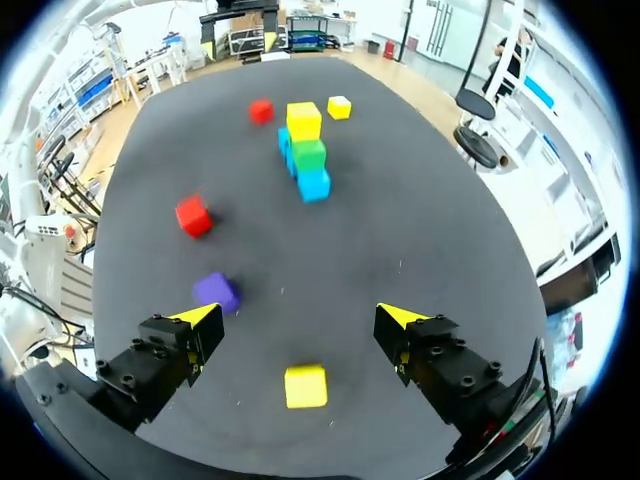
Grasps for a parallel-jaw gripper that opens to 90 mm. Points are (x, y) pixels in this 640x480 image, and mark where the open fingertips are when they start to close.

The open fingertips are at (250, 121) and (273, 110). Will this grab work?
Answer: Yes

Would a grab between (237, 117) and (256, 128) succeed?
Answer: No

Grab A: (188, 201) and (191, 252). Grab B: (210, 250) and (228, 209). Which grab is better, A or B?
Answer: A

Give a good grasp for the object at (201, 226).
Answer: [[179, 232], [217, 210]]

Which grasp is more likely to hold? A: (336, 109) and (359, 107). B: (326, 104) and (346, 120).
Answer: B

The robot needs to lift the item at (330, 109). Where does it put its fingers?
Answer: [[321, 113], [353, 108]]

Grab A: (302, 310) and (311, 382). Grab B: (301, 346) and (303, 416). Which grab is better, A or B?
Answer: B

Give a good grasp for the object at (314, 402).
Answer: [[274, 385], [336, 378]]

